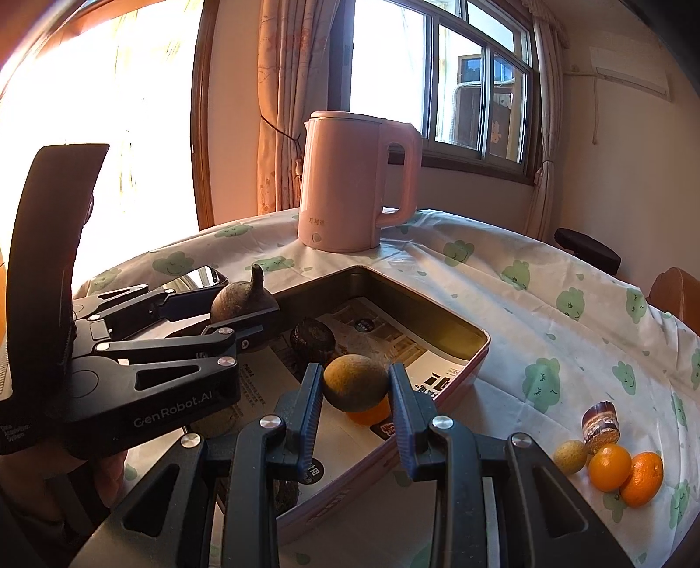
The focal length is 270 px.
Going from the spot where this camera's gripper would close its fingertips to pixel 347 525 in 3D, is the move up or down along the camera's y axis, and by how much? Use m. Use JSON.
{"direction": "down", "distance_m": 0.085}

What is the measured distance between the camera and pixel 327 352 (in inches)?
7.94

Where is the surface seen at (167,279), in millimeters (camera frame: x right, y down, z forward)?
(-258, -30, 308)

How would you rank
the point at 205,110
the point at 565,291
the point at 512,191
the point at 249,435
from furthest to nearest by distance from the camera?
the point at 512,191, the point at 205,110, the point at 565,291, the point at 249,435

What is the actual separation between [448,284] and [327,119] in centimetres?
28.2

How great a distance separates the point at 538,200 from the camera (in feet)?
5.595

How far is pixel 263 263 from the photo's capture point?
364mm

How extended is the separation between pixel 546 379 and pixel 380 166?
346 mm

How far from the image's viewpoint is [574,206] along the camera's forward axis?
5.404 ft

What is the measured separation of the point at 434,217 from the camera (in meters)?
0.427

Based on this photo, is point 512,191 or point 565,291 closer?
point 565,291

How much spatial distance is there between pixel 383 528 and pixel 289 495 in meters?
0.054

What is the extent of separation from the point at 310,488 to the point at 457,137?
5.926ft

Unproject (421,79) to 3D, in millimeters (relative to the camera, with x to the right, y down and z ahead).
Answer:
(373, -1210, 1055)

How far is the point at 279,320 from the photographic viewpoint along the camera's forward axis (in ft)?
0.511

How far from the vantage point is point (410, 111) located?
1147 mm

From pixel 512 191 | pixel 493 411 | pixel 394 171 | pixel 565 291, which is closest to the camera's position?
pixel 493 411

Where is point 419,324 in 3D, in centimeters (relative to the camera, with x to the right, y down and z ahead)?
(6.0, 2.1, 23.5)

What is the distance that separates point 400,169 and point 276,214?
2.997 feet

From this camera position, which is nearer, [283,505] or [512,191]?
[283,505]

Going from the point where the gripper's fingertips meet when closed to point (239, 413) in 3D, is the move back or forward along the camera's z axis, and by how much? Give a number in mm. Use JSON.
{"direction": "forward", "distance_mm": 36}

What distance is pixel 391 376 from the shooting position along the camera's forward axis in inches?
4.28

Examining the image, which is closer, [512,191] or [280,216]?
[280,216]

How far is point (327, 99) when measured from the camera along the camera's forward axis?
86.8cm

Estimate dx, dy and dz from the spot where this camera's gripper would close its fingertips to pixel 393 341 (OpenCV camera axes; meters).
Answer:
(0.035, -0.001, 0.109)

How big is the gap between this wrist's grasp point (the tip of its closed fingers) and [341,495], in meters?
0.061
